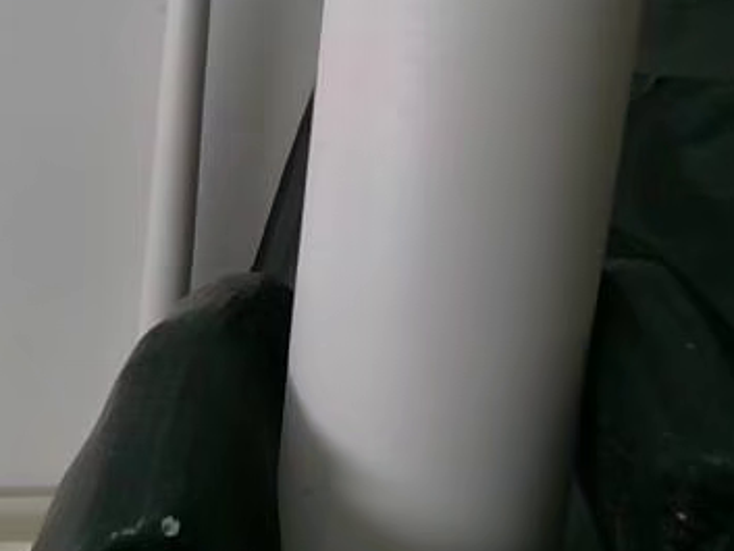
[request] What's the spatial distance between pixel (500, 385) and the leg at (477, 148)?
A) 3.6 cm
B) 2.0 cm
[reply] B)
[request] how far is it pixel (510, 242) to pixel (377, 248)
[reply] 1.1 cm.
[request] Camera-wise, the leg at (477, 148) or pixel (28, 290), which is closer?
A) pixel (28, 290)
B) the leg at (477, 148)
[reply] B)
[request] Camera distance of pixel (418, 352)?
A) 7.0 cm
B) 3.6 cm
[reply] A)
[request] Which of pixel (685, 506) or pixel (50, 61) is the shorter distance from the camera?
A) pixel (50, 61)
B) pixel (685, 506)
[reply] B)
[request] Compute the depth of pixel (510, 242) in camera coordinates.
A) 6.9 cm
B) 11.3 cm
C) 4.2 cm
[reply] A)
